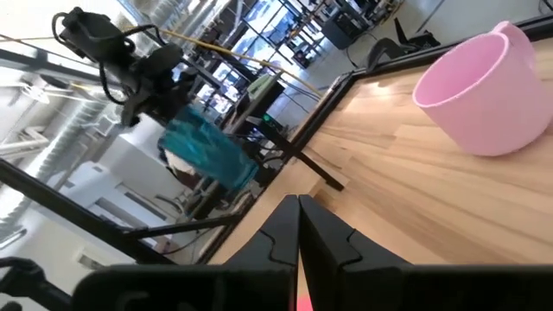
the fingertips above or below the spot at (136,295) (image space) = above
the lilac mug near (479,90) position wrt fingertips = 15.9 centimeters right / 2.8 centimeters up / 13.7 centimeters forward
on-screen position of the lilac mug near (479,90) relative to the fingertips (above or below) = above
